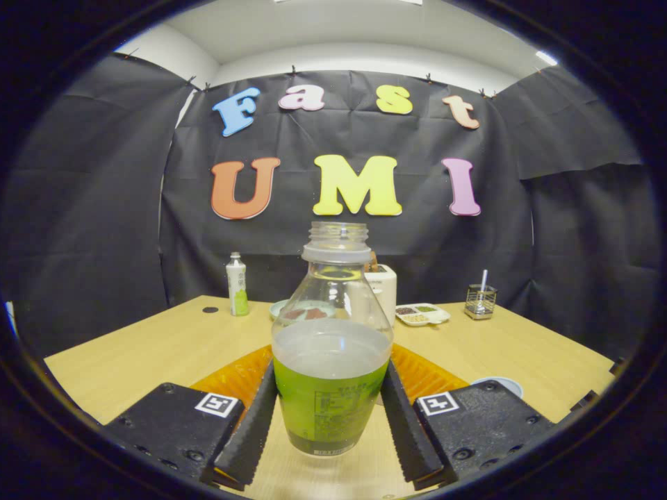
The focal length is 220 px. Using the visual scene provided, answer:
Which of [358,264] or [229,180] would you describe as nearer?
[358,264]

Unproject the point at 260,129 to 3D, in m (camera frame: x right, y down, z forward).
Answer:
(-0.330, -0.640, 0.846)

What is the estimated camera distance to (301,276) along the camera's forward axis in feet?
2.656

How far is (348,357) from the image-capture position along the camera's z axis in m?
0.086

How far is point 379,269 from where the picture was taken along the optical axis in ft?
2.049

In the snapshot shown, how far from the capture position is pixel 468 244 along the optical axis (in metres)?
0.800

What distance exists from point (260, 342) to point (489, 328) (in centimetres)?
58.2

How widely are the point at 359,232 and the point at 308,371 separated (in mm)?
76

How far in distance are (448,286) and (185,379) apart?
0.901 m

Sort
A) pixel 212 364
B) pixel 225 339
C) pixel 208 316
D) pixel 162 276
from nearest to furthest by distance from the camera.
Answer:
1. pixel 212 364
2. pixel 225 339
3. pixel 208 316
4. pixel 162 276

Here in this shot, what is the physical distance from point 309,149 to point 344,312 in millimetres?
917

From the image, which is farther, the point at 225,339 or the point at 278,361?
the point at 225,339

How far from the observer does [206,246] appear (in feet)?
2.629

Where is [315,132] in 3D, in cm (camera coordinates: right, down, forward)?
(-7.5, -58.8, 85.1)

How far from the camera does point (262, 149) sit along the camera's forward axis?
84.5cm

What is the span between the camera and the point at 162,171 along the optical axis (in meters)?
0.735

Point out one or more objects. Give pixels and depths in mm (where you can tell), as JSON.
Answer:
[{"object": "orange coaster", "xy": [430, 376], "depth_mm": 86}, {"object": "juice bottle", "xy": [331, 347], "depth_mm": 87}, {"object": "cup", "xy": [503, 382]}, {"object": "wooden table", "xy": [151, 347], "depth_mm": 309}]

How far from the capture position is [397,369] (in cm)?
9.9
